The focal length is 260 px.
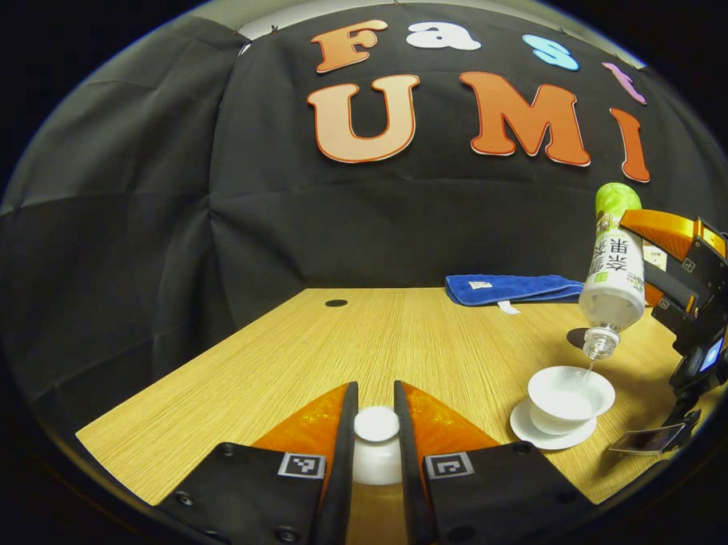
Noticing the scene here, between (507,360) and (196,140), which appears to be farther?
(196,140)

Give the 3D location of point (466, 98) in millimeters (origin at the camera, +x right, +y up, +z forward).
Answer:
(274, 547, 504)

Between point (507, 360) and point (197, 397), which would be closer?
point (197, 397)

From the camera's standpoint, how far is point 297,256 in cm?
72.3

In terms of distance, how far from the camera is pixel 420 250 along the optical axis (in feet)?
2.226

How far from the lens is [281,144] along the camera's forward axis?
61.9 centimetres

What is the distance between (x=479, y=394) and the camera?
0.240 metres

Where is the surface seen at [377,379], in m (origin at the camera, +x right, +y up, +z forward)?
(0.017, -0.154, 0.298)

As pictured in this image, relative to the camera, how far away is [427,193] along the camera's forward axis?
2.042ft

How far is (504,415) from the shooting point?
19.3cm

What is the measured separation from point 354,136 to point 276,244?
40.9 centimetres

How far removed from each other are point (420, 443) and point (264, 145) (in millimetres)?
794

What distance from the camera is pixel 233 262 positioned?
2.306ft

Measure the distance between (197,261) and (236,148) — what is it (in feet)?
1.274

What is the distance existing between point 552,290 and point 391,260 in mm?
440

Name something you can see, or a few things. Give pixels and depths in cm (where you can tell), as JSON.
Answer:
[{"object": "lid", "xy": [376, 446], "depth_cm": 8.6}, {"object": "coaster", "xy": [553, 440], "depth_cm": 11.9}, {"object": "teacup", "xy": [570, 396]}]

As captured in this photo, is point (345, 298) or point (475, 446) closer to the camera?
point (475, 446)

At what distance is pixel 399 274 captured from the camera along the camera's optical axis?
28.13 inches
